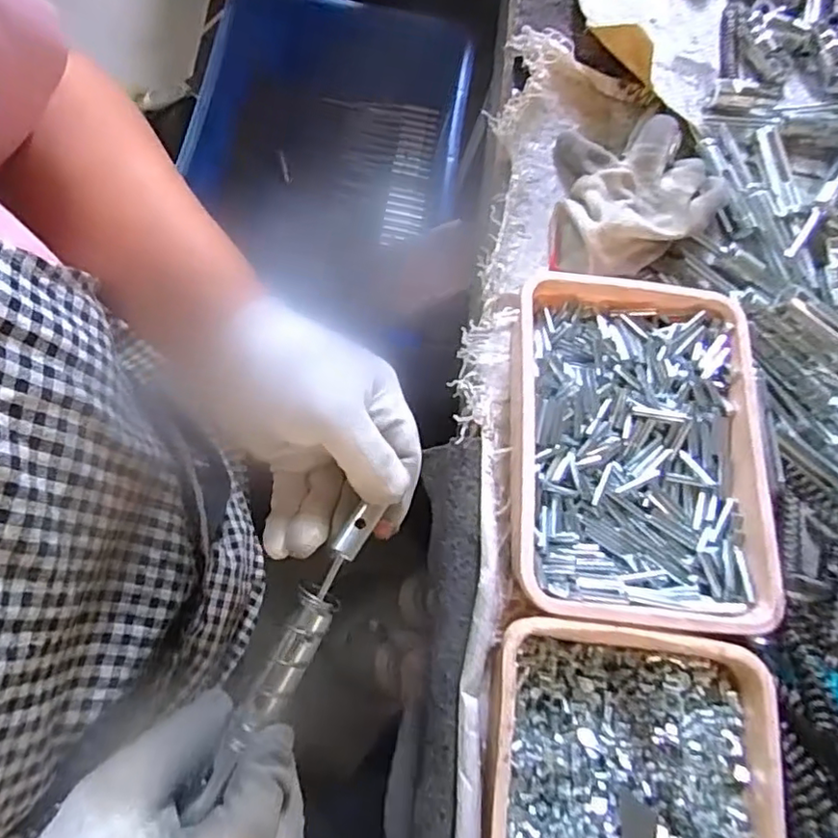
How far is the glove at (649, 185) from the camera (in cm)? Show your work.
Opposite edges: (559, 200), (727, 199)
Physical size ≈ 11.4 cm
Size in pixels = √((727 − 559)² + (200 − 199)²) = 168 px
Focal length ≈ 610 px
Distance = focal length × physical size ÷ size in pixels = 610 × 11.4 ÷ 168 = 41.4 cm
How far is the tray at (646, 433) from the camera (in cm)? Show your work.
Opposite edges: (651, 282), (651, 630)
Physical size ≈ 20.6 cm
Size in pixels = 630 − 282 = 348 px
Distance = focal length × physical size ÷ size in pixels = 610 × 20.6 ÷ 348 = 36.1 cm
